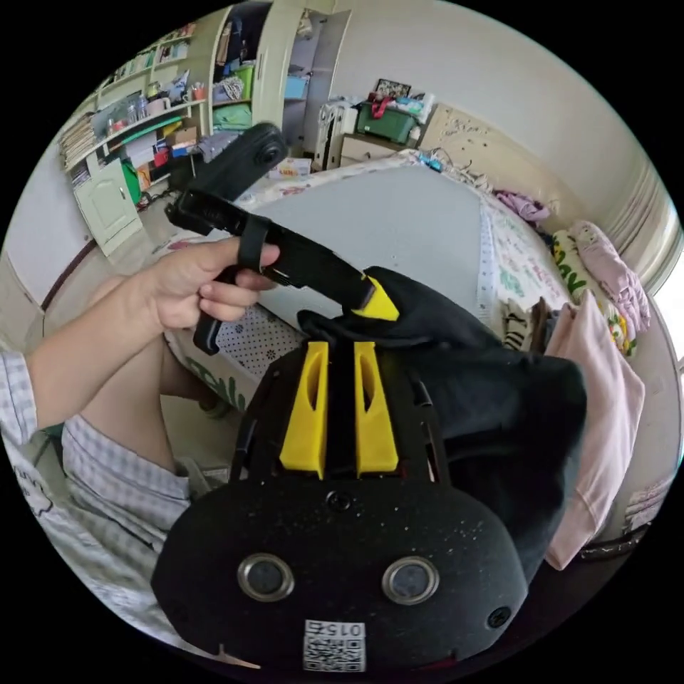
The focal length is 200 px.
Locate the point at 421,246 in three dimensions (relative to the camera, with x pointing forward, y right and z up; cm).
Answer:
(37.8, 17.2, 21.7)

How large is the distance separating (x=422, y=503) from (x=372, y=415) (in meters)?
0.037

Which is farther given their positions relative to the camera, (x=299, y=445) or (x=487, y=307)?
(x=487, y=307)

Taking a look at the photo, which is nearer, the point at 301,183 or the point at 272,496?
the point at 272,496

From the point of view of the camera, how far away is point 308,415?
0.074 meters

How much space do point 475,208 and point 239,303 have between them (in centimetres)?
117.3

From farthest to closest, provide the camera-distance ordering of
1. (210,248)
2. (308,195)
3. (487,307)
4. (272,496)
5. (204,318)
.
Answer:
1. (308,195)
2. (487,307)
3. (204,318)
4. (210,248)
5. (272,496)

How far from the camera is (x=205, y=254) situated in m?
0.115

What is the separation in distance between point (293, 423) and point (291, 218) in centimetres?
42.2

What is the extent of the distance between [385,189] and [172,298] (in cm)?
70.3

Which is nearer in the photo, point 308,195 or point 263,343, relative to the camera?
point 263,343

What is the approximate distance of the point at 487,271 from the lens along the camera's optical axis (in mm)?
388

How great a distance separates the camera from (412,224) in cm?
42.6

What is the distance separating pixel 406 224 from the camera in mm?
418

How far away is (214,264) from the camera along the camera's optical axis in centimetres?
11.9

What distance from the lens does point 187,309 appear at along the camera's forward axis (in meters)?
0.145

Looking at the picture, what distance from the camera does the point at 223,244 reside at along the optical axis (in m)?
0.115

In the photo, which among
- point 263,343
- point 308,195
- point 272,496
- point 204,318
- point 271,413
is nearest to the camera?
point 272,496

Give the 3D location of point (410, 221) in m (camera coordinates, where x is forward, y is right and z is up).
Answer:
(0.434, 0.178, 0.323)

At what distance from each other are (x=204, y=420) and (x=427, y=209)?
110.3 centimetres

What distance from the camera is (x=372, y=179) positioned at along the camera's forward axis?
1.917 feet

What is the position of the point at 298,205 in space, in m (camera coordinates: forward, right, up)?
(0.390, -0.098, 0.329)

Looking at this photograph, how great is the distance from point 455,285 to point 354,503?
0.395 m
